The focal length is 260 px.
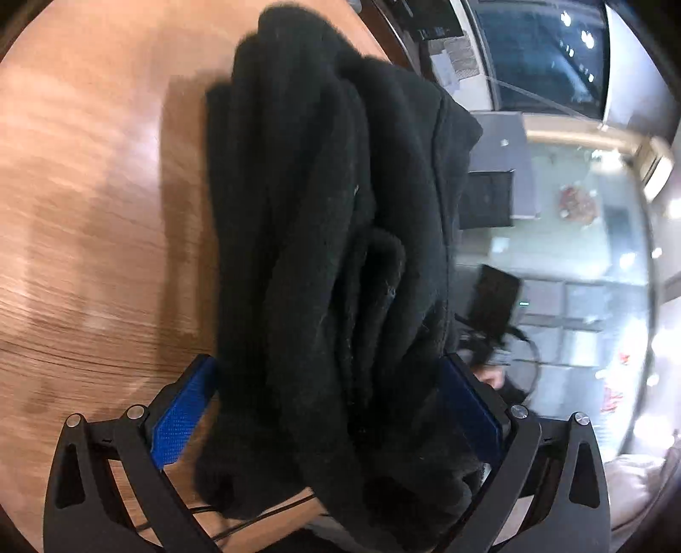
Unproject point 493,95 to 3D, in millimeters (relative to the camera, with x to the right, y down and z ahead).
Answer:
(1212, -1395, 1301)

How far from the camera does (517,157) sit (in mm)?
1438

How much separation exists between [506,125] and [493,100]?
24.2 cm

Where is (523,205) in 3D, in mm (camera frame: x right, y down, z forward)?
(1359, -545, 1432)

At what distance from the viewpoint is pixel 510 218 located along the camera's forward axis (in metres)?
1.33

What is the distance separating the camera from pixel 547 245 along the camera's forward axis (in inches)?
54.93

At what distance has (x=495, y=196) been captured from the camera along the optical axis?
1222 millimetres

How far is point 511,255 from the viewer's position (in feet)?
5.05

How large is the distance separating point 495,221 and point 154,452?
178.5cm

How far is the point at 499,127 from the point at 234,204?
2306 mm

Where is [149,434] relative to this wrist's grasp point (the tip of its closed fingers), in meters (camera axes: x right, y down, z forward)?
(-0.053, 0.010, -0.076)

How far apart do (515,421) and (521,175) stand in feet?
6.83

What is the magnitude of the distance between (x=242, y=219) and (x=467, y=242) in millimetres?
1945

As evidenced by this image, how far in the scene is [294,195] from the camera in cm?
9.6

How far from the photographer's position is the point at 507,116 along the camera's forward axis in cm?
145.9

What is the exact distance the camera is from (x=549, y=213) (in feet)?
4.58

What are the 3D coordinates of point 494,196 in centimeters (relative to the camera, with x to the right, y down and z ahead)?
(92.7, -48.8, 122.4)

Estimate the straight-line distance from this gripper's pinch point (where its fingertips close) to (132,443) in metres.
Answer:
0.10

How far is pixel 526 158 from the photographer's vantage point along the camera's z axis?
4.591 feet

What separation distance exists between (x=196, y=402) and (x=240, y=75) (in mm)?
138
